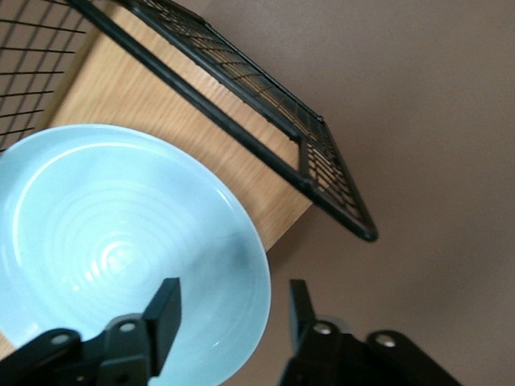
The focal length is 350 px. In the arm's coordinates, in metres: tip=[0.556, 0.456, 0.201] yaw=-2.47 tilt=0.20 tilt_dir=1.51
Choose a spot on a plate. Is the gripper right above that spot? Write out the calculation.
Plate: at (88, 214)
Going straight down, the gripper lands at: (248, 262)
Gap right in the image: about -0.098 m
Gap up in the image: about 0.023 m
Image right, in the arm's axes = (cos(yaw), sin(yaw)) = (cos(-2.47), sin(-2.47)) = (-0.783, -0.622)
Image up, in the arm's axes = (-sin(yaw), cos(yaw)) = (0.622, -0.783)
Move = gap right * image right + gap up * image up = -0.098 * (-0.783, -0.622) + 0.023 * (0.622, -0.783) = (0.091, 0.043) m
New position = tip + move = (0.556, 0.456) + (0.091, 0.043) = (0.647, 0.499) m
Length of the move = sqrt(0.091^2 + 0.043^2) = 0.101 m
Lined up (within 0.02 m)? 0.101 >= 0.02, so no
